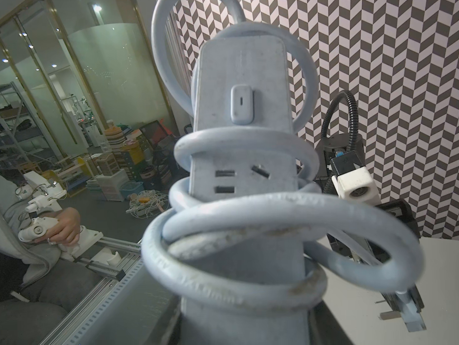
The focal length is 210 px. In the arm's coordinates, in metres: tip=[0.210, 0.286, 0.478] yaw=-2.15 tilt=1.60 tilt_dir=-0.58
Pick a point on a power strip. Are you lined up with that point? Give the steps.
Power strip: at (241, 100)
Where the gripper would land, going straight down: (236, 284)
Offset right in the image ≈ 0.012 m
Offset up in the image ≈ 0.023 m
Image right, in the arm's axes = (cos(yaw), sin(yaw)) = (cos(-2.15), sin(-2.15)) = (-0.547, -0.837)
Image up, in the arm's axes = (-sin(yaw), cos(yaw)) = (0.837, -0.547)
Move = offset right × image right + offset up × image up = 0.012 × (-0.547, -0.837) + 0.023 × (0.837, -0.547) = (0.013, -0.023) m
New position = tip + move = (0.210, 0.286) + (0.013, -0.023) = (0.223, 0.263) m
Length of the move = √(0.013² + (-0.023)²) = 0.026 m
Lined up (within 0.02 m)? 0.026 ≥ 0.02, so no
